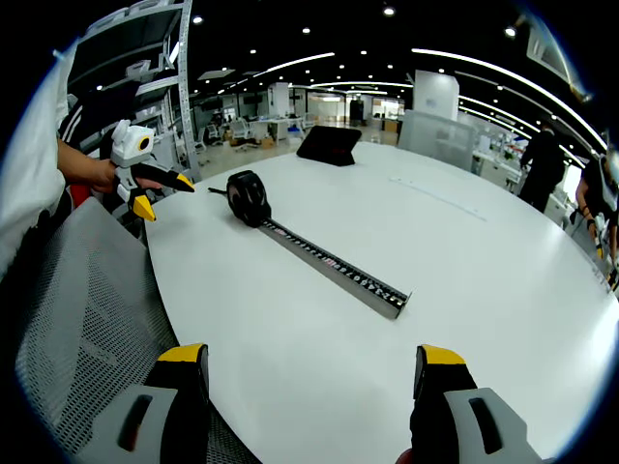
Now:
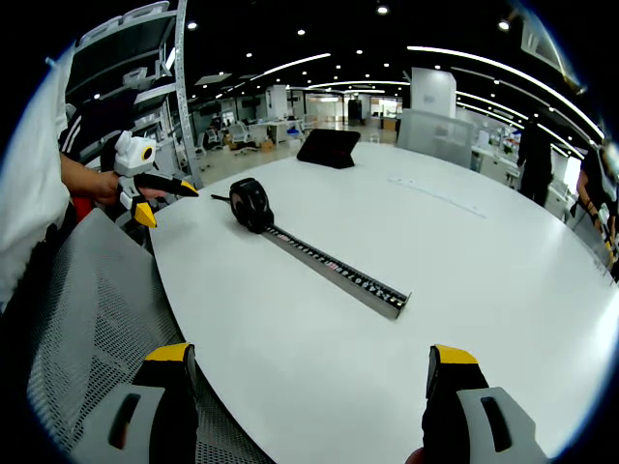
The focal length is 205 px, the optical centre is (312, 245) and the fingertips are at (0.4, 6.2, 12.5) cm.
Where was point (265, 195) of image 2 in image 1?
[263, 188]
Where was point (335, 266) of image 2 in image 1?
[332, 262]
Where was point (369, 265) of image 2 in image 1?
[369, 263]
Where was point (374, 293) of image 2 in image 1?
[373, 291]
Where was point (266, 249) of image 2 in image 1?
[263, 245]
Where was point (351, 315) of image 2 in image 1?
[349, 314]
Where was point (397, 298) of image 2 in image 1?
[397, 297]
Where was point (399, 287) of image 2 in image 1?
[399, 287]
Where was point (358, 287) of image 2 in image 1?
[356, 285]
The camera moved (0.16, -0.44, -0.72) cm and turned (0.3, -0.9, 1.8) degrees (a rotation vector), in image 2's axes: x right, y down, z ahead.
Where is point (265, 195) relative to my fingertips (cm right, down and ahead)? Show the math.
Match in image 1: (263, 188)
Lens distortion: small
Without the rotation = (263, 188) rotated by (-0.3, 0.9, -1.8) degrees = (265, 191)
Disparity in y = 191 - 195 = -4 px, too small to triangulate
Depth by eye ≈ 32.1 cm
Right of the camera ≈ -7.6 cm
Down from the camera ≈ -8.1 cm
Offset = (right, down, depth) - fingertips = (-7.6, -8.1, 32.1) - (0.4, 6.2, 12.5) = (-8.0, -14.3, 19.6) cm
Between the fingers? no
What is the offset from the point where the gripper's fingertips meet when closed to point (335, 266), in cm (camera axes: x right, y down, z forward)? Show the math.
Match in image 1: (332, 262)
Lens distortion: small
Without the rotation = (332, 262) rotated by (-0.3, 0.9, -1.8) degrees = (336, 262)
Disparity in y = 262 - 266 = -4 px, too small to triangulate
Depth by eye ≈ 25.1 cm
Right of the camera = (x - centre x) · depth / focal length = (335 - 312) · 25.1 / 205 = 2.8 cm
Down from the camera = (y - centre y) · depth / focal length = (266 - 245) · 25.1 / 205 = 2.6 cm
Offset = (right, down, depth) - fingertips = (2.8, 2.6, 25.1) - (0.4, 6.2, 12.5) = (2.4, -3.6, 12.6) cm
Between the fingers? no
